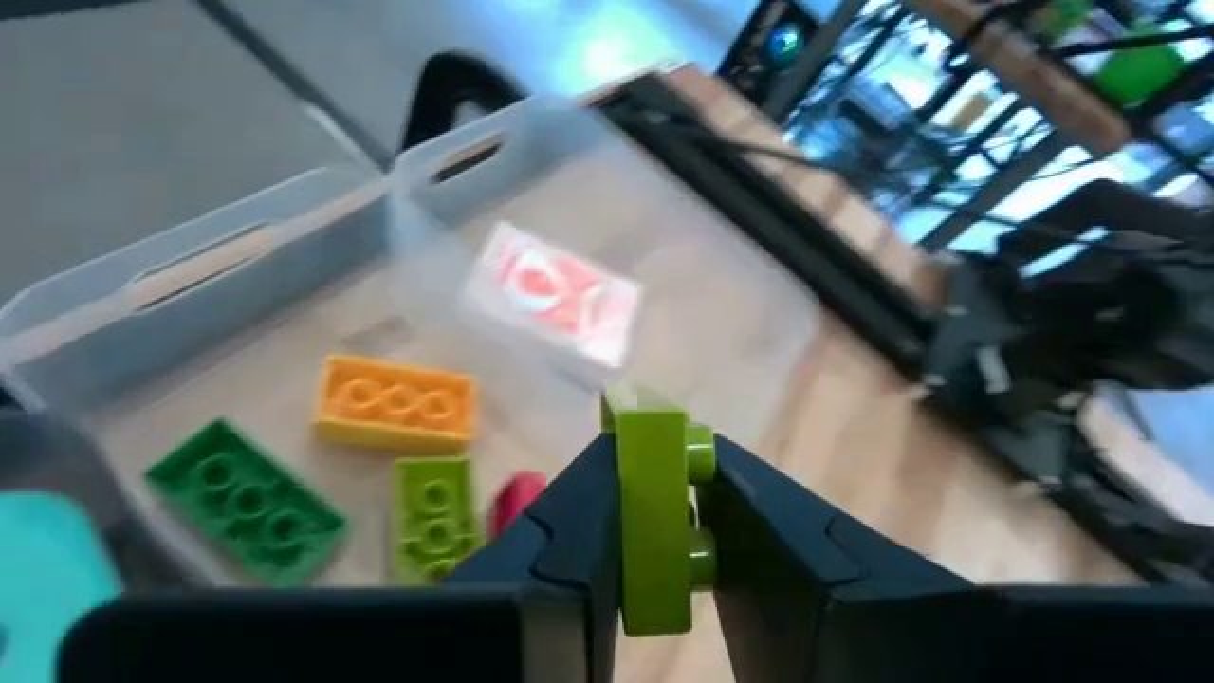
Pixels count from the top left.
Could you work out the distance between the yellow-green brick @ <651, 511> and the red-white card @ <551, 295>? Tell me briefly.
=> That's roughly 10.1 inches.
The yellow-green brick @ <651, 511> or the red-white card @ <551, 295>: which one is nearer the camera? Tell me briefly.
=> the yellow-green brick
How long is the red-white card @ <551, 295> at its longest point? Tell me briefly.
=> I'd guess 3.6 inches.
